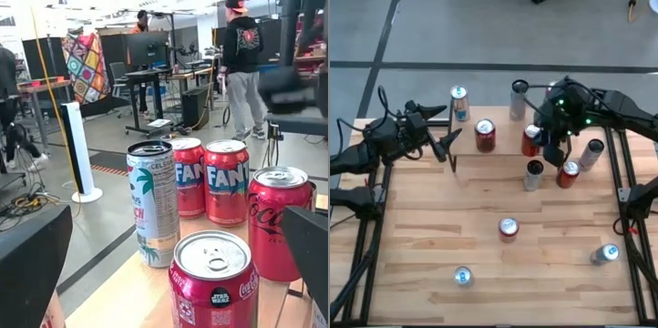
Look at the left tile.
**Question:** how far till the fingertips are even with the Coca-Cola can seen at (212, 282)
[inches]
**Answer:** Still 2.3 inches.

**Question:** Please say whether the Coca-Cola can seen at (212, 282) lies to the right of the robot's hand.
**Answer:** Yes.

